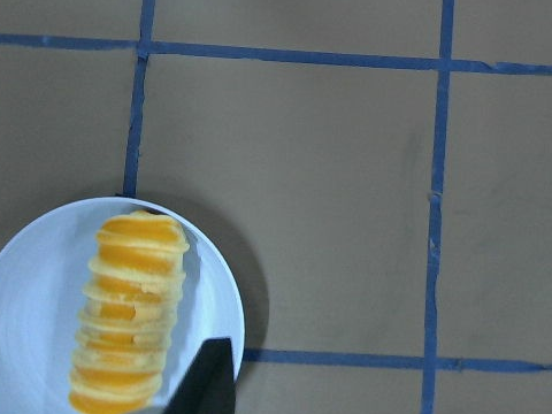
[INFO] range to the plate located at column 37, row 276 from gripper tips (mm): 364
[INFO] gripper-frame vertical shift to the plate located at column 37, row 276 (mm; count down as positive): 66
